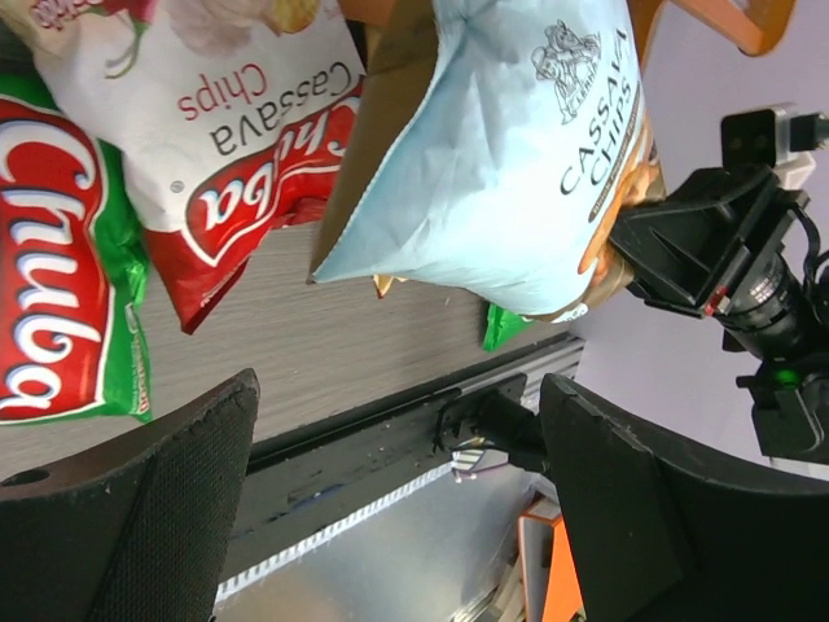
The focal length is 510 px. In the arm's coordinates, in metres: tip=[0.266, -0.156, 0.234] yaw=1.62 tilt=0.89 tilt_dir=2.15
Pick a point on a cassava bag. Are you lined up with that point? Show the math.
Cassava bag: at (499, 154)
Where the gripper would land if lowered straight down: (168, 249)
Gap right in the image ≈ 0.058 m
Gap up in the image ≈ 0.054 m
Image right, in the arm's axes = (cos(yaw), sin(yaw)) = (cos(1.62), sin(1.62)) = (-0.049, 0.999)
Image up, in the arm's axes = (-sin(yaw), cos(yaw)) = (-0.999, -0.049)
Move = gap right × image right + gap up × image up = 0.058 × (-0.049, 0.999) + 0.054 × (-0.999, -0.049) = (-0.057, 0.055) m
Goal = tip + move = (0.266, -0.156) + (-0.057, 0.055) = (0.209, -0.101) m
Distance to move = √((-0.057)² + 0.055²) = 0.079 m
Lined up (within 0.02 m)? 0.079 ≥ 0.02, so no
